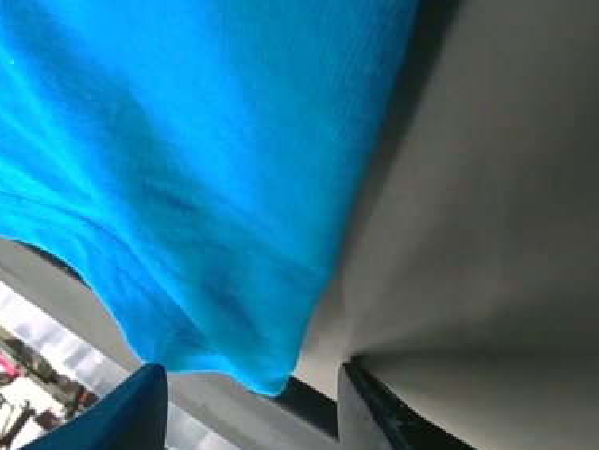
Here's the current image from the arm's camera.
From the wrist camera, does the blue cloth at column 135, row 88 show up left or right of the gripper? Format: JSON
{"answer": "left"}
